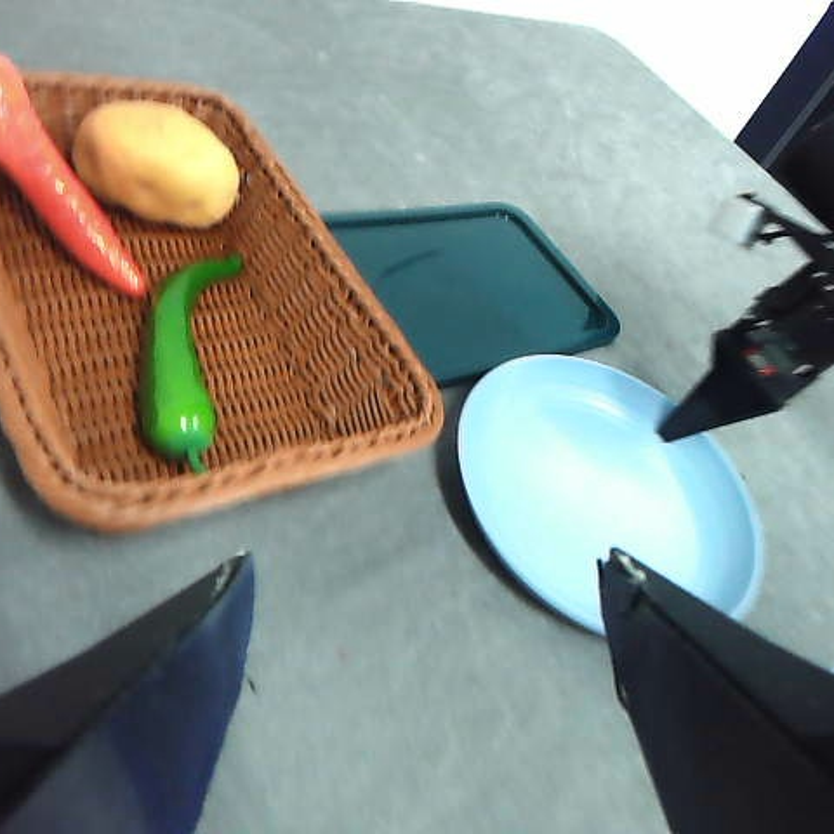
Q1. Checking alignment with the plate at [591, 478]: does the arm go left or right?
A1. right

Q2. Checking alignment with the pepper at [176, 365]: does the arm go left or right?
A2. left

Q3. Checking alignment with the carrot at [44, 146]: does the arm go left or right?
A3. left

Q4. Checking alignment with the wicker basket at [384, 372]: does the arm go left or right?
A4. left

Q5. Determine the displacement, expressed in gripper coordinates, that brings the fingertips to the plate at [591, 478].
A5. right by 10.3 cm; down by 14.4 cm; forward by 35.8 cm

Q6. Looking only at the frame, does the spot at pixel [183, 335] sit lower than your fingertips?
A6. no

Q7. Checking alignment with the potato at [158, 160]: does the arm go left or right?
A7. left

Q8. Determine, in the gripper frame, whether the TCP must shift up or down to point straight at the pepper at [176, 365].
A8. down

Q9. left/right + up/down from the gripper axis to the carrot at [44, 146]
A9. left by 19.8 cm; up by 5.9 cm

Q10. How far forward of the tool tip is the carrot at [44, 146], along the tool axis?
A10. approx. 32.2 cm

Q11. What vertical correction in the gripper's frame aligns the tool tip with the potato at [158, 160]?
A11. up by 5.1 cm

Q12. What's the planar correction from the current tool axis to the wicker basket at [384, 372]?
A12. left by 2.5 cm; down by 5.2 cm

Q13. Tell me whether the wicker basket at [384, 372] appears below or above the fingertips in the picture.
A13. above

